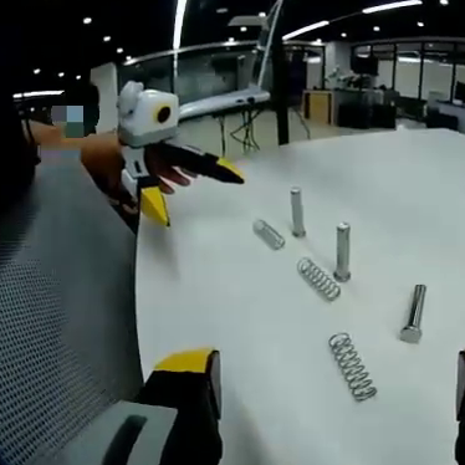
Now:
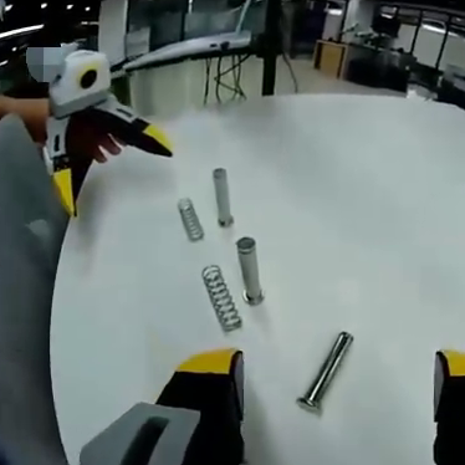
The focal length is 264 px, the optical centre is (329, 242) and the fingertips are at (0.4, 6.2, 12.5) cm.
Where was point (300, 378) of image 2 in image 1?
[396, 319]
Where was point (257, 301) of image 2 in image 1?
[346, 279]
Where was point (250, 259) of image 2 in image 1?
[344, 243]
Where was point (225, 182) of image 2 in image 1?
[299, 199]
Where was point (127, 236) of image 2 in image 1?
[212, 251]
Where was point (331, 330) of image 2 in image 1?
[408, 286]
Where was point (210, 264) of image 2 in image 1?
[302, 258]
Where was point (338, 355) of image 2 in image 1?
[419, 298]
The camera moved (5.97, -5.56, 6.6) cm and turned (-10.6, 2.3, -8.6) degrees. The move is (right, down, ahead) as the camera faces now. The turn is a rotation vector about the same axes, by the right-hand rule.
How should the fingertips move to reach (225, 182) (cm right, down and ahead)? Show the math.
Match in image 1: (299, 199)
Lens distortion: too large to triangulate
Depth ≈ 20.9 cm
Right of the camera ≈ -8.8 cm
Down from the camera ≈ -5.2 cm
Offset = (right, down, depth) - fingertips = (-8.8, -5.2, 20.9) - (0.4, 6.2, 12.5) = (-9.2, -11.4, 8.4) cm
Between the fingers? no
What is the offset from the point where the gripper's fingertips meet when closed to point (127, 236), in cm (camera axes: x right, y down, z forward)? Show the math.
Match in image 1: (212, 251)
Lens distortion: too large to triangulate
Depth ≈ 21.0 cm
Right of the camera ≈ -20.4 cm
Down from the camera ≈ -0.6 cm
Offset = (right, down, depth) - fingertips = (-20.4, -0.6, 21.0) - (0.4, 6.2, 12.5) = (-20.8, -6.8, 8.5) cm
Between the fingers? no
